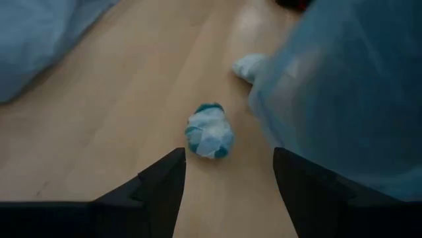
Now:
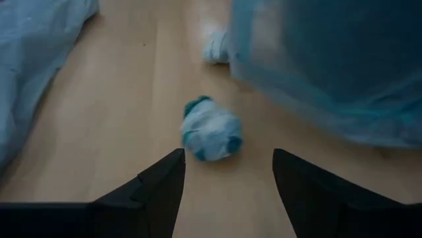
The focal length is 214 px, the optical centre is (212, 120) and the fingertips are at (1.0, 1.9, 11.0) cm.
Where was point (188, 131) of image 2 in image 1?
[193, 126]
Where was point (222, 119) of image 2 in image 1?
[223, 131]
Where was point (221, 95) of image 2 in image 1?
[232, 109]
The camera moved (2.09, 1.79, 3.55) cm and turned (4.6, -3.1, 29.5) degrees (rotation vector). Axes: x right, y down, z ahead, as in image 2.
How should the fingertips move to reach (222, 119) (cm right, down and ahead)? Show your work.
Match in image 1: (223, 131)
Lens distortion: small
Corrected for the turn = (223, 131) rotated by (-4.6, 3.1, -29.5) degrees = (243, 138)
Shift in x = 243 - 222 = 21 px
Pixels from centre = 243 - 212 = 31 px
Depth = (focal length × move right - pixels from centre × move ahead) / shift = (214 × 2.09 - 31 × 3.55) / 21 = (447.26 - 110.05) / 21 = 337.21 / 21 = 16.1 cm
Right of the camera = (x - centre x) × depth / focal length = (222 - 212) × 16.1 / 214 = 0.8 cm
Down from the camera = (y - centre y) × depth / focal length = (119 - 120) × 16.1 / 214 = -0.1 cm
From the fingertips = (right, down, depth) - fingertips = (0.8, -0.1, 16.1) - (1.0, 1.9, 11.0) = (-0.2, -2.0, 5.1) cm
If I closed now, would that point be between the fingertips? no
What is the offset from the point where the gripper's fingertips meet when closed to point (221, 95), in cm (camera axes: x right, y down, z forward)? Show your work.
Match in image 1: (232, 109)
Lens distortion: small
Corrected for the turn = (232, 109) rotated by (-4.6, 3.1, -29.5) degrees = (239, 114)
Shift in y = 114 - 95 = 19 px
Pixels from centre = 114 - 120 = -6 px
Depth = (focal length × move down - pixels from centre × move ahead) / shift = (214 × 1.79 - (-6) × 3.55) / 19 = (383.06 - (-21.3)) / 19 = 404.36 / 19 = 21.3 cm
Right of the camera = (x - centre x) × depth / focal length = (221 - 212) × 21.3 / 214 = 0.9 cm
Down from the camera = (y - centre y) × depth / focal length = (95 - 120) × 21.3 / 214 = -2.5 cm
From the fingertips = (right, down, depth) - fingertips = (0.9, -2.5, 21.3) - (1.0, 1.9, 11.0) = (-0.1, -4.4, 10.3) cm
If I closed now, would that point be between the fingertips? no
